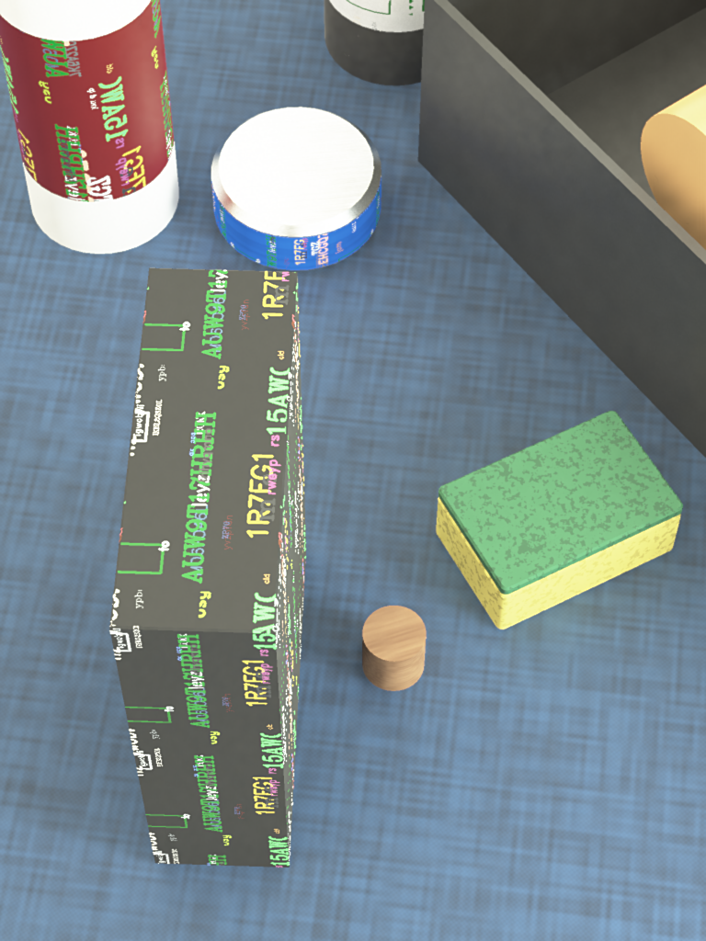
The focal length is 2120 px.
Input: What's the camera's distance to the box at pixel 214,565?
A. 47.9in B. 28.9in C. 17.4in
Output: B. 28.9in
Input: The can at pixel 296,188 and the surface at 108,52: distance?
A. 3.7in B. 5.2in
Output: B. 5.2in
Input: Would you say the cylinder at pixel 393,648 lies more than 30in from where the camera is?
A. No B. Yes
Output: B. Yes
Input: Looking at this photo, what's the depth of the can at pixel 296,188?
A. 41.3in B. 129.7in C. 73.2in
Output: A. 41.3in
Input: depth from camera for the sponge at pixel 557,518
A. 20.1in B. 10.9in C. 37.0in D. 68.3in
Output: C. 37.0in
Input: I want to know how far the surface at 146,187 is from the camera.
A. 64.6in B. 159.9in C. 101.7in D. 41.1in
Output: D. 41.1in
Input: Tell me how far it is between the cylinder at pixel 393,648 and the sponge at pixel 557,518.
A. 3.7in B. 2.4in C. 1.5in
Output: A. 3.7in
